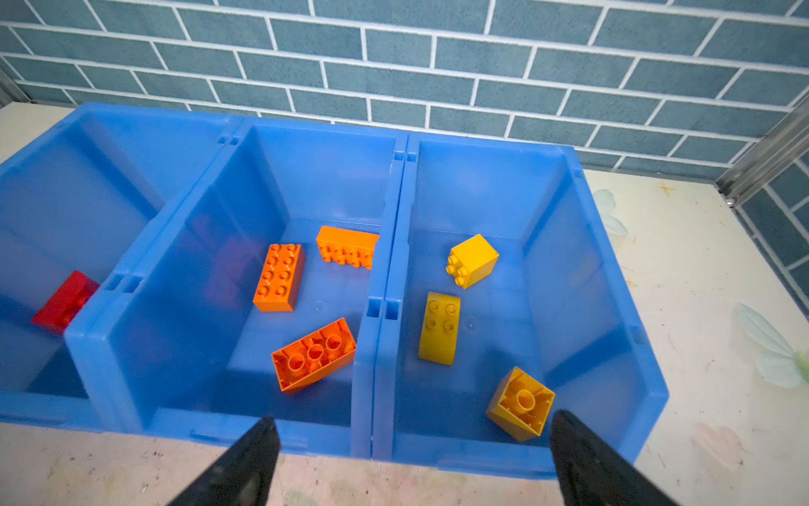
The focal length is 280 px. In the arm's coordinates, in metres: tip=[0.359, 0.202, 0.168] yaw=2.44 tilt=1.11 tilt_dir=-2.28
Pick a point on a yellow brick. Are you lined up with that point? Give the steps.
Yellow brick: at (473, 257)
Where the gripper would land, going straight down: (405, 455)
Error right in the image ≈ 0.067 m
Error up in the image ≈ 0.160 m
Image right, in the arm's axes = (cos(yaw), sin(yaw)) = (cos(2.44), sin(2.44)) = (-0.764, 0.645)
Image up, in the arm's axes = (-sin(yaw), cos(yaw)) = (-0.645, -0.764)
Move = error right * image right + error up * image up = 0.067 * (-0.764, 0.645) + 0.160 * (-0.645, -0.764) = (-0.154, -0.079) m
Target = tip + move = (0.359, 0.202) + (-0.154, -0.079) = (0.205, 0.123) m
Length of the move = sqrt((-0.154)^2 + (-0.079)^2) = 0.173 m
Lined up (within 0.02 m)? 0.173 >= 0.02, so no
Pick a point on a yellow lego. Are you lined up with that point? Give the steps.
Yellow lego: at (521, 403)
Where the gripper would land, going straight down: (405, 455)
Error right in the image ≈ 0.087 m
Error up in the image ≈ 0.033 m
Image right, in the arm's axes = (cos(yaw), sin(yaw)) = (cos(2.44), sin(2.44)) = (-0.764, 0.645)
Image up, in the arm's axes = (-sin(yaw), cos(yaw)) = (-0.645, -0.764)
Move = error right * image right + error up * image up = 0.087 * (-0.764, 0.645) + 0.033 * (-0.645, -0.764) = (-0.088, 0.031) m
Target = tip + move = (0.359, 0.202) + (-0.088, 0.031) = (0.271, 0.233) m
Length of the move = sqrt((-0.088)^2 + 0.031^2) = 0.093 m
Lined up (within 0.02 m)? 0.093 >= 0.02, so no
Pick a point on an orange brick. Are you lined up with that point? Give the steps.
Orange brick: at (318, 353)
Where the gripper would land, going straight down: (405, 455)
Error right in the image ≈ -0.076 m
Error up in the image ≈ 0.072 m
Image right, in the arm's axes = (cos(yaw), sin(yaw)) = (cos(2.44), sin(2.44)) = (-0.764, 0.645)
Image up, in the arm's axes = (-sin(yaw), cos(yaw)) = (-0.645, -0.764)
Move = error right * image right + error up * image up = -0.076 * (-0.764, 0.645) + 0.072 * (-0.645, -0.764) = (0.012, -0.104) m
Target = tip + move = (0.359, 0.202) + (0.012, -0.104) = (0.371, 0.098) m
Length of the move = sqrt(0.012^2 + (-0.104)^2) = 0.105 m
Lined up (within 0.02 m)? 0.105 >= 0.02, so no
